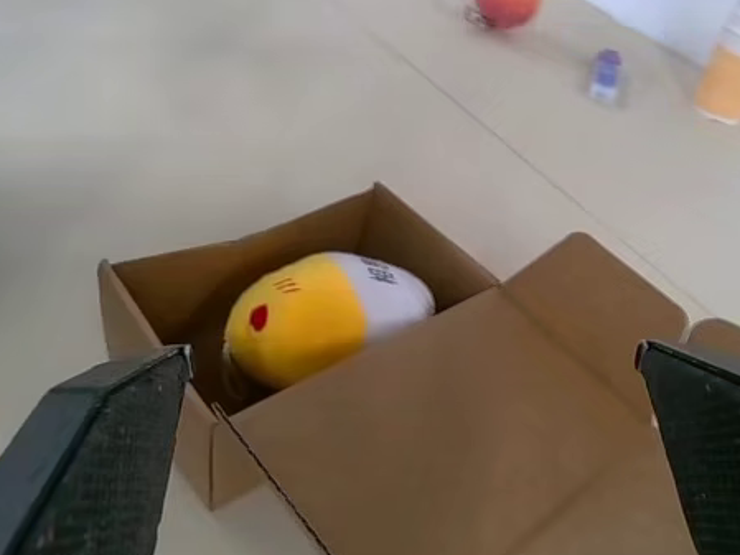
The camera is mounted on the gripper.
Input: If I'm looking through this camera, how far away is the point at x=269, y=303 (metres)?
Output: 0.256
Input: How far is the point at x=458, y=307 from where the picture was taken (metres)?
Output: 0.277
Input: For the point at x=435, y=79 and the point at x=688, y=279, which is farther from the camera?
Output: point at x=435, y=79
Input: Given the point at x=697, y=532 and the point at x=477, y=9, return the one closer to the camera.
Output: point at x=697, y=532
Input: Estimate how far from the lens the point at x=683, y=409 is. I need it in metres.
Output: 0.089
Input: Based on this photo, what's the distance between the point at x=688, y=279 and the point at x=269, y=303 (metres)?
Output: 0.317
